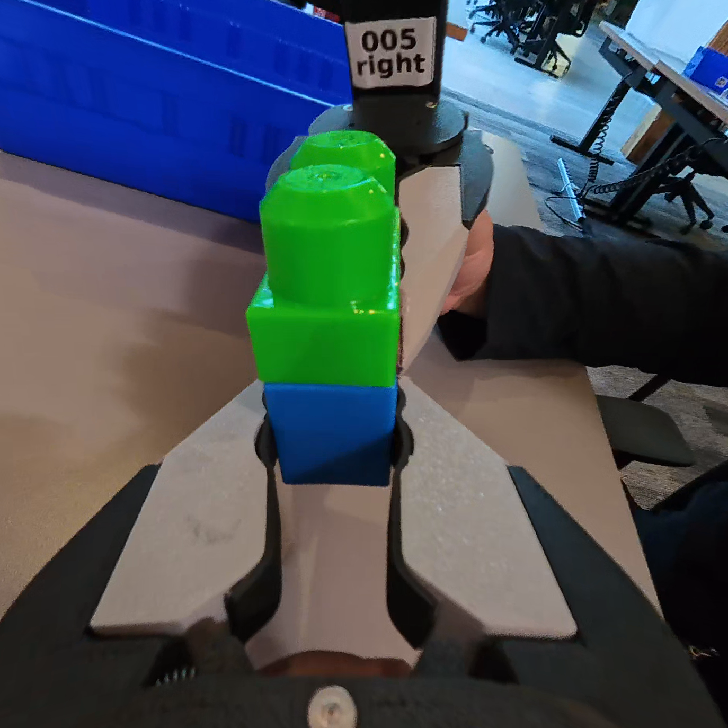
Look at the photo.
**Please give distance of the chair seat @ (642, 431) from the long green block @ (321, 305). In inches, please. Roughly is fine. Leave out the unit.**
25

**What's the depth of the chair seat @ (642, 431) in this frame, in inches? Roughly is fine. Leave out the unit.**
23

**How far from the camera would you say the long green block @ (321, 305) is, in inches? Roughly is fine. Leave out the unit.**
4

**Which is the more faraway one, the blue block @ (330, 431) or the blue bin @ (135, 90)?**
blue bin

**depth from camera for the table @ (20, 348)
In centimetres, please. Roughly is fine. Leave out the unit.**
22

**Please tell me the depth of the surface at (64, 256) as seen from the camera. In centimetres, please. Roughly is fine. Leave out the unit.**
28

